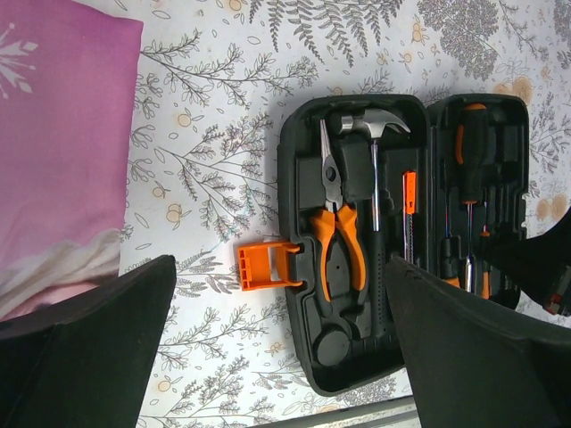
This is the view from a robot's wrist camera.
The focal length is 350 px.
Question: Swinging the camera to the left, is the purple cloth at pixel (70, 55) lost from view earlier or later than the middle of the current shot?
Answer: later

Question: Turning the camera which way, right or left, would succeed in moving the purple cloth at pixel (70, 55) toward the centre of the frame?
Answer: left

